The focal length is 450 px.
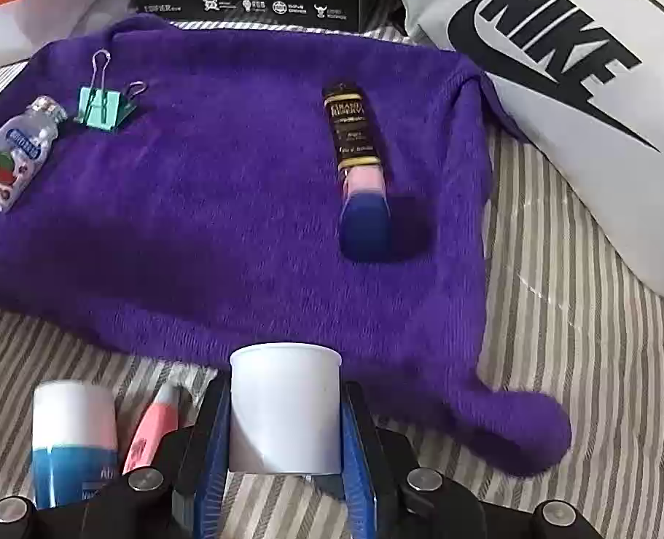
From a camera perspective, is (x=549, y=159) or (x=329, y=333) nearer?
(x=329, y=333)

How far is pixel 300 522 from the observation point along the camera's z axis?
0.501 ft

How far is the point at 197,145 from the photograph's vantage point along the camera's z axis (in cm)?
25.0

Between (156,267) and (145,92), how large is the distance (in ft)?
0.507

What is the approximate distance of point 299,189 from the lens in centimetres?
23.0

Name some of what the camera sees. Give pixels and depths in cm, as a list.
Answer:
- white cup (285, 408): 10.1 cm
- purple towel (217, 194): 23.0 cm

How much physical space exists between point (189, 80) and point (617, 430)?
0.332m

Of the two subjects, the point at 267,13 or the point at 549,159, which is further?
the point at 267,13

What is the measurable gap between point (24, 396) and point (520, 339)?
0.782ft

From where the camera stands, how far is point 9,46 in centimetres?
31.3

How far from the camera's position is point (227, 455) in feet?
0.326

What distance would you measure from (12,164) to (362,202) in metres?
0.218

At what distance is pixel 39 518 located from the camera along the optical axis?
5.9 centimetres

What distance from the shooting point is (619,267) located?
212 millimetres

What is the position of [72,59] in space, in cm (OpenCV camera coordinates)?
(-19.9, -16.9, 28.1)

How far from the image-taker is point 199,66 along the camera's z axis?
0.919 feet

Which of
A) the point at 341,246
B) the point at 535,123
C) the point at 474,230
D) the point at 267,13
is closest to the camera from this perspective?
the point at 474,230

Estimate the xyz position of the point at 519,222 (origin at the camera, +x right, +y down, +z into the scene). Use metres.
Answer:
(0.102, -0.025, 0.227)
